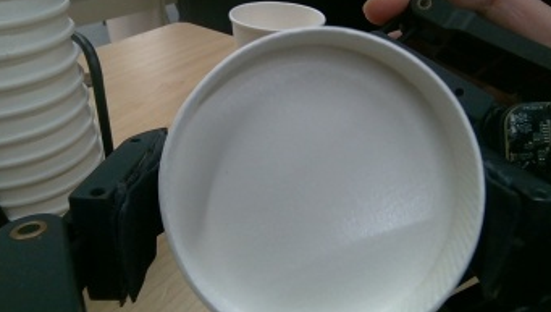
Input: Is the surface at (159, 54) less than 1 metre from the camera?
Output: yep
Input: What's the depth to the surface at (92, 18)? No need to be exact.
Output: 1.57 metres
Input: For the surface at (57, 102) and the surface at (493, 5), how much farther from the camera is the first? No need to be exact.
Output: 0.03 metres
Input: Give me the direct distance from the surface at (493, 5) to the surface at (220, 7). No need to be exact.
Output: 1.44 metres
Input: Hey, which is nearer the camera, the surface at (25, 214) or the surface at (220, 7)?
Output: the surface at (25, 214)
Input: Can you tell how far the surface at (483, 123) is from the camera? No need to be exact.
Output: 0.12 metres
